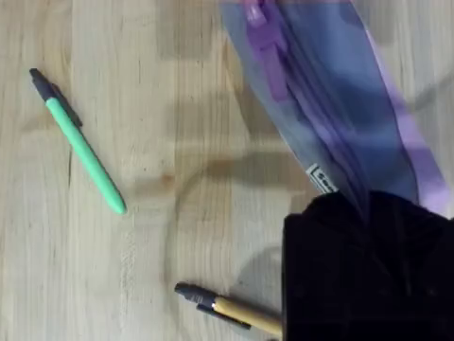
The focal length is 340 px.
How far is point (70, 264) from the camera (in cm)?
28.0
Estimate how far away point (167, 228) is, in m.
0.274
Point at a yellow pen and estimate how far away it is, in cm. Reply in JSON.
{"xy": [232, 310], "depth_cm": 25.6}
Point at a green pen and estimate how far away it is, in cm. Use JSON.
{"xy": [80, 142], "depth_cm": 28.1}
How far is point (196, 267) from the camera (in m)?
0.270
